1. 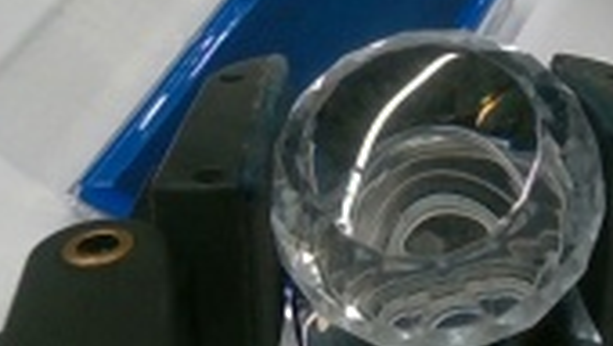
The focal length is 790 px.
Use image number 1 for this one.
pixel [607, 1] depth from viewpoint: 0.262 meters
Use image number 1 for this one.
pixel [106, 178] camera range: 0.241 meters
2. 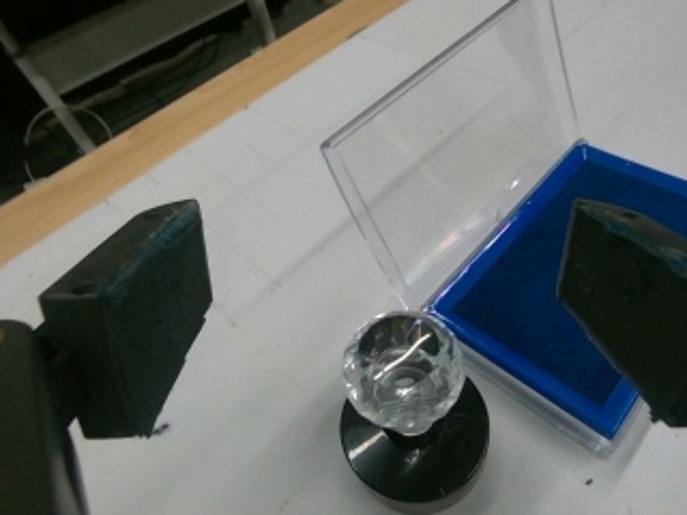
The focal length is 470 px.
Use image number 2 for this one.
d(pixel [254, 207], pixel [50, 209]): 0.175 meters
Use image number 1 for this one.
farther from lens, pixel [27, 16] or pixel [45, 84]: pixel [45, 84]
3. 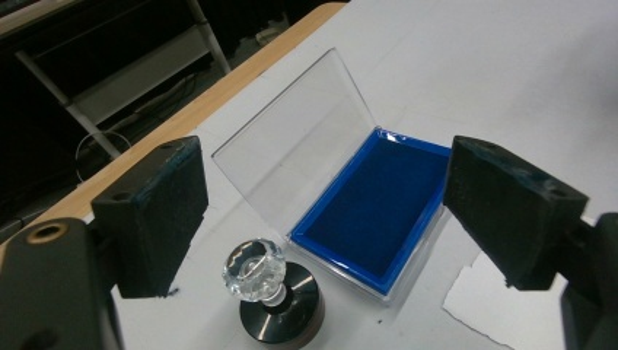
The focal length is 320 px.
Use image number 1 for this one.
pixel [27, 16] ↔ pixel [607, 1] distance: 0.186 meters
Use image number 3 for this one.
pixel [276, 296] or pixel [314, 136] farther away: pixel [314, 136]
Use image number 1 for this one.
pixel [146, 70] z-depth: 0.281 meters
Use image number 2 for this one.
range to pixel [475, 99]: 0.194 meters
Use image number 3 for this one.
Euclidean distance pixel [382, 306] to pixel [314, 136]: 0.134 meters
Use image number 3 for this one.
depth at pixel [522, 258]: 0.074 meters
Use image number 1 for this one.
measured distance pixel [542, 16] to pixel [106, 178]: 0.153 meters
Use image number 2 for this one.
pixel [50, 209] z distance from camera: 0.347 meters
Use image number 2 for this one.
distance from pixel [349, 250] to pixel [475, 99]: 0.097 meters
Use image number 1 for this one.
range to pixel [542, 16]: 0.264 meters
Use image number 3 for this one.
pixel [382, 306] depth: 0.202 meters
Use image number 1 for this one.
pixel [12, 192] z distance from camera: 0.266 meters
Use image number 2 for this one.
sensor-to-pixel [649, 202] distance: 0.211 meters
